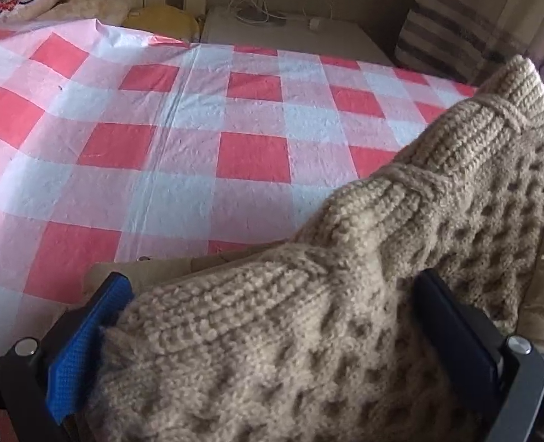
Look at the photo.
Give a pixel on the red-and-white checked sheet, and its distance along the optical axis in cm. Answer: x=109, y=150, 25 centimetres
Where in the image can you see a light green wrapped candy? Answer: I don't see any light green wrapped candy in this image.
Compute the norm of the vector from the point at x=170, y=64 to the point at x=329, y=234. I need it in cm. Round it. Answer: It's about 32 centimetres.
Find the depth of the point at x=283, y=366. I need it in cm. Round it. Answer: The depth is 9 centimetres.
